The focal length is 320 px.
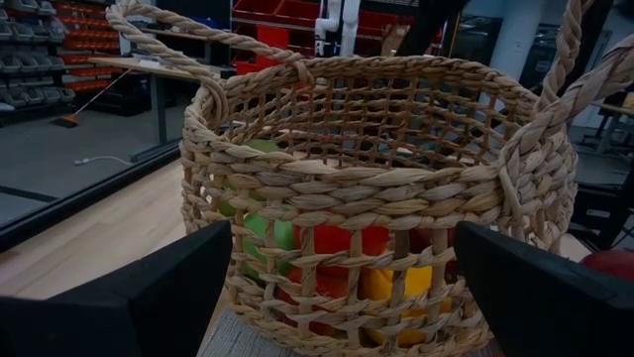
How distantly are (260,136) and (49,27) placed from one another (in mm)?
4727

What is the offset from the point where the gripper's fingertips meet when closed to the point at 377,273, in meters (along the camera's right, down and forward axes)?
(0.022, 0.031, 0.065)

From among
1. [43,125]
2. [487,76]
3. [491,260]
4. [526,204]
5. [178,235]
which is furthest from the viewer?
[43,125]

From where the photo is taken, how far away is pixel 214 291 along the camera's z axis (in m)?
0.09

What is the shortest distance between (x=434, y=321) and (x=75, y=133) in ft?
14.12

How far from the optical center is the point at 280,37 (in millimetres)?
2430

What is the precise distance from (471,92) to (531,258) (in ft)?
1.01

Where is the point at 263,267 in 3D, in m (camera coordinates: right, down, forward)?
(-0.034, 0.051, 0.191)

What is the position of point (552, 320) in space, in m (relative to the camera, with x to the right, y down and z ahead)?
(0.051, 0.030, 0.069)

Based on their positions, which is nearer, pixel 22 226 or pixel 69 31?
pixel 22 226

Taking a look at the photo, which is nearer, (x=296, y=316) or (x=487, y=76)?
(x=296, y=316)

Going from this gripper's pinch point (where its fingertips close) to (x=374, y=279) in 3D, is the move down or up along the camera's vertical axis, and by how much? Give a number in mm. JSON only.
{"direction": "down", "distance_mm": 34}

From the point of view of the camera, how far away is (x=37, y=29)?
3500mm

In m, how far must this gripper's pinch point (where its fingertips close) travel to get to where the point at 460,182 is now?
0.07

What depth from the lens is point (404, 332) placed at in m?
0.19

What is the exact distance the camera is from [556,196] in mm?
185

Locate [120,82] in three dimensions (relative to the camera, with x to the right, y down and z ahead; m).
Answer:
(-2.758, -1.368, 4.399)

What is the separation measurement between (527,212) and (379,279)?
8.3cm

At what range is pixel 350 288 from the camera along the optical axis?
17.2 cm

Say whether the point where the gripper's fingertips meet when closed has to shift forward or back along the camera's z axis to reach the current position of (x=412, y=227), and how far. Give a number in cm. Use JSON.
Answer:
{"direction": "forward", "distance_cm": 4.3}

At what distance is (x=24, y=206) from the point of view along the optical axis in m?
2.08

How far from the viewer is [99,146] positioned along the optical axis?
10.567 ft

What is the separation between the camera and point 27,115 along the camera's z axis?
141.31 inches

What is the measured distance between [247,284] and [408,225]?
11.0cm

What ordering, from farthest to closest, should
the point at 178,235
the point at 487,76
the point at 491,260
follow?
the point at 178,235 → the point at 487,76 → the point at 491,260

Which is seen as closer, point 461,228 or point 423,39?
point 461,228

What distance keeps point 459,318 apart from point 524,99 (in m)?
0.19
